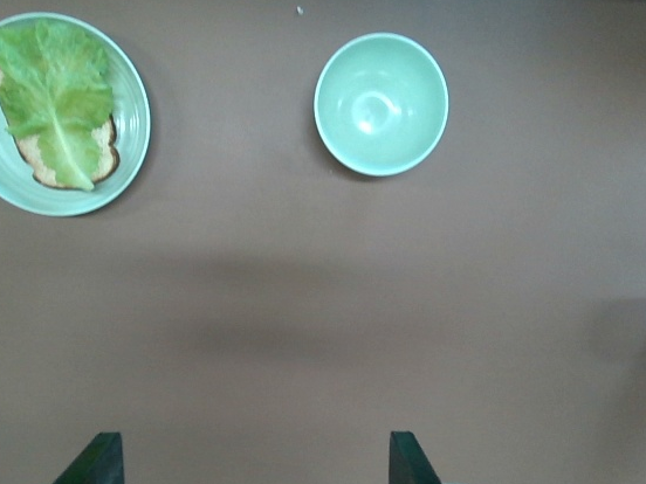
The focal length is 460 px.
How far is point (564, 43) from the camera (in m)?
0.492
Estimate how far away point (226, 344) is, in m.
0.537
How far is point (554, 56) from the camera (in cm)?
49.4
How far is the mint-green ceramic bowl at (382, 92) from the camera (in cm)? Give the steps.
Physical size: about 13.7 cm
Opposite edges: (380, 33), (380, 175)
Apparent size = 175 - 33 = 142 px
Distance from the camera = focal length * physical size / apparent size = 460 * 13.7 / 142 = 44.4 cm
